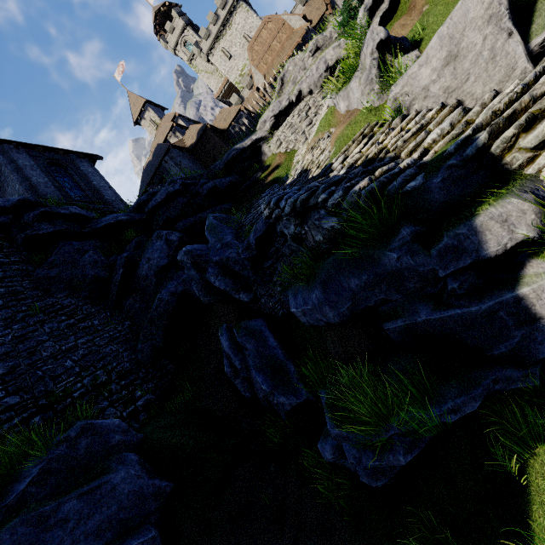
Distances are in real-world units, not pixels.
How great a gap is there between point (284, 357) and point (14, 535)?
236 inches

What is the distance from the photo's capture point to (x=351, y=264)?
4.35 metres

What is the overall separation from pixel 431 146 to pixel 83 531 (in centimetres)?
965

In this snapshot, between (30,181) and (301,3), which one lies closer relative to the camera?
(30,181)

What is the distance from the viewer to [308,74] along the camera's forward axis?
16.9 m

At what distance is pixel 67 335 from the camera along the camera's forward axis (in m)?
11.7

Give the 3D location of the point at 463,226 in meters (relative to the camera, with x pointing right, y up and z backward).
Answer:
(2.10, 0.50, -3.00)

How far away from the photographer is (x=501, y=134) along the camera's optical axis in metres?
3.36

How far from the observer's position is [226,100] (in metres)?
52.8

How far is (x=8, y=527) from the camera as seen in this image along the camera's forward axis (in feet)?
15.5

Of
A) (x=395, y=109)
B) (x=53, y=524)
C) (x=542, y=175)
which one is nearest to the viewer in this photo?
(x=542, y=175)

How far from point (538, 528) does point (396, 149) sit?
5.85m

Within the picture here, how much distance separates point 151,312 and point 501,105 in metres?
13.5

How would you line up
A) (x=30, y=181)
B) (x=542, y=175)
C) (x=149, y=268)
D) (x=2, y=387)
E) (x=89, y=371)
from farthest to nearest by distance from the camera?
(x=30, y=181) > (x=149, y=268) > (x=89, y=371) > (x=2, y=387) > (x=542, y=175)

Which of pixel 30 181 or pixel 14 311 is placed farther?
pixel 30 181

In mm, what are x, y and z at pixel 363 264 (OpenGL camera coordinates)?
(1370, 122, -4117)

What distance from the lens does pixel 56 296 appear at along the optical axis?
41.4 ft

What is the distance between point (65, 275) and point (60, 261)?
819 millimetres

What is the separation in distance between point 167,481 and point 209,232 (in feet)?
28.4

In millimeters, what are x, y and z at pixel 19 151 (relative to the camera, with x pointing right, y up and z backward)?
(-15805, 7570, -17000)

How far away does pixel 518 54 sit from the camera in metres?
4.30

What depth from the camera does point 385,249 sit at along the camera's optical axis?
3.74m
